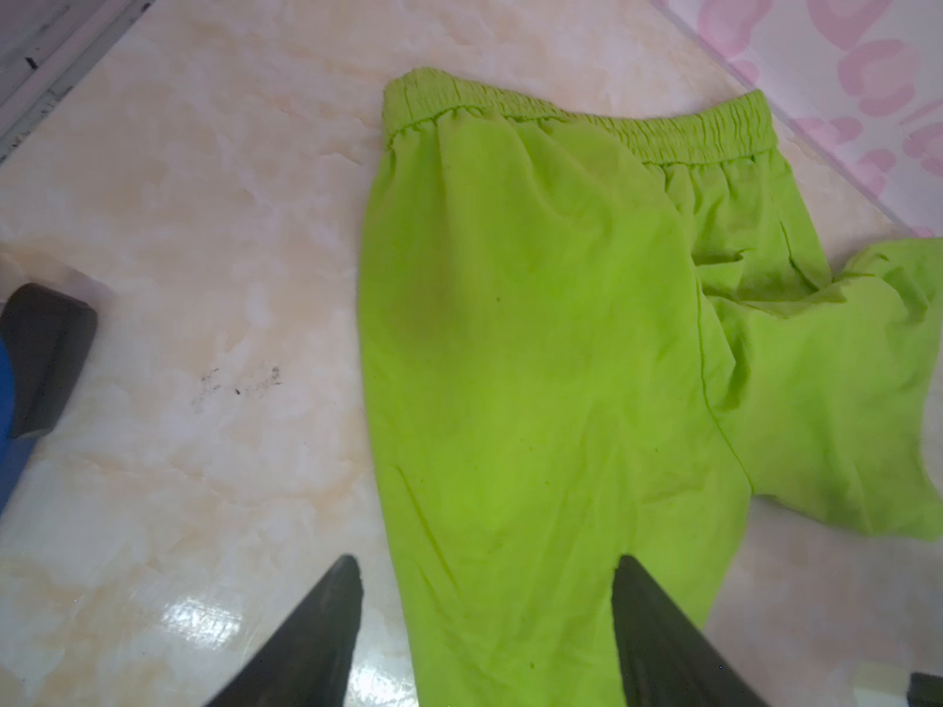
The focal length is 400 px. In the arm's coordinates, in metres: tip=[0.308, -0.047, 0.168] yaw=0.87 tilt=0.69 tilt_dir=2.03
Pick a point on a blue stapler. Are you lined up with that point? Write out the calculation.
Blue stapler: pixel (21, 337)
Where the gripper would land if it went straight down: (403, 485)
Gap right in the picture ≈ -0.178 m
Gap up in the picture ≈ 0.073 m
Picture right, in the arm's axes = (cos(yaw), sin(yaw)) = (cos(0.87), sin(0.87)) = (0.645, 0.764)
Picture up, in the arm's axes = (-sin(yaw), cos(yaw)) = (-0.764, 0.645)
Move = gap right × picture right + gap up × picture up = -0.178 × (0.645, 0.764) + 0.073 × (-0.764, 0.645) = (-0.171, -0.089) m
Goal = tip + move = (0.308, -0.047) + (-0.171, -0.089) = (0.137, -0.136) m
Distance to move = √((-0.171)² + (-0.089)²) = 0.193 m
Lined up (within 0.02 m)? 0.193 ≥ 0.02, so no
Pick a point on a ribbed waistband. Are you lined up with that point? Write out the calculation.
Ribbed waistband: pixel (728, 131)
Where the gripper would land if it went straight down: (403, 485)
Gap right in the picture ≈ 0.273 m
Gap up in the picture ≈ 0.267 m
Picture right, in the arm's axes = (cos(yaw), sin(yaw)) = (cos(0.87), sin(0.87)) = (0.645, 0.764)
Picture up, in the arm's axes = (-sin(yaw), cos(yaw)) = (-0.764, 0.645)
Move = gap right × picture right + gap up × picture up = 0.273 × (0.645, 0.764) + 0.267 × (-0.764, 0.645) = (-0.028, 0.381) m
Goal = tip + move = (0.308, -0.047) + (-0.028, 0.381) = (0.280, 0.334) m
Distance to move = √((-0.028)² + 0.381²) = 0.382 m
Lined up (within 0.02 m)? 0.382 ≥ 0.02, so no
